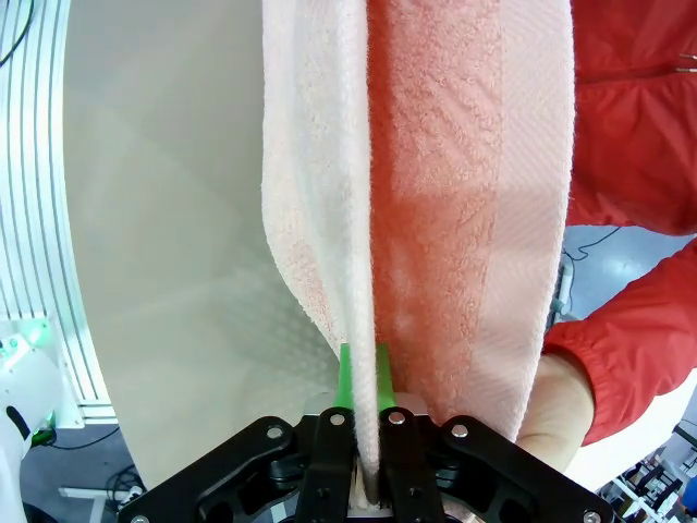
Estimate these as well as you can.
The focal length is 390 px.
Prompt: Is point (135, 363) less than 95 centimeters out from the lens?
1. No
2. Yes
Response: 2

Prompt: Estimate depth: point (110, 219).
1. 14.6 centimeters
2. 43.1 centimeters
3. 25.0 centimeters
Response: 2

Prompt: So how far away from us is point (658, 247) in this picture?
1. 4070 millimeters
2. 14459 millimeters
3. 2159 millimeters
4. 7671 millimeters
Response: 3

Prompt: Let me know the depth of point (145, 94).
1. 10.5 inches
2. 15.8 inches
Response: 2

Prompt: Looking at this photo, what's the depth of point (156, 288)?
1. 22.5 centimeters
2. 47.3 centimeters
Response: 2

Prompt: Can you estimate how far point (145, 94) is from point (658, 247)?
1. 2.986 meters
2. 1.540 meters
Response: 1

